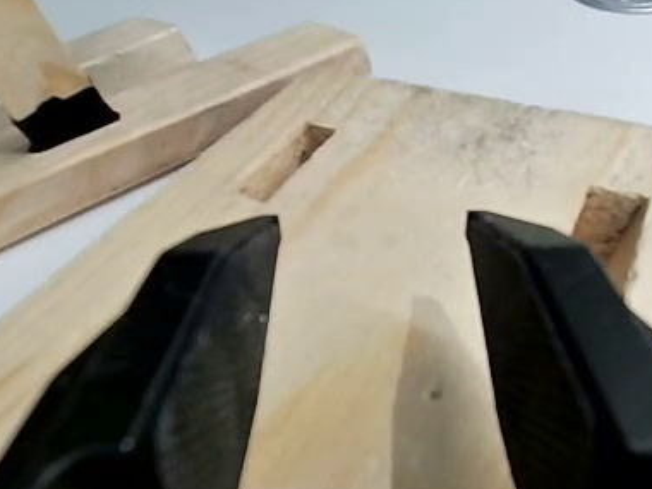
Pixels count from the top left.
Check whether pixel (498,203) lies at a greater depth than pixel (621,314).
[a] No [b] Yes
b
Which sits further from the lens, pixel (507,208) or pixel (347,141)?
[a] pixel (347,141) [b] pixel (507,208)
a
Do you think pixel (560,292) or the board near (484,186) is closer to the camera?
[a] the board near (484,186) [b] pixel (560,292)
b
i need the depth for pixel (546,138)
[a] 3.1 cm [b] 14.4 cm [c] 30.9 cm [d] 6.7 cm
b
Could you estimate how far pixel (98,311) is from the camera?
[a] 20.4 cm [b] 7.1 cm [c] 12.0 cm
c
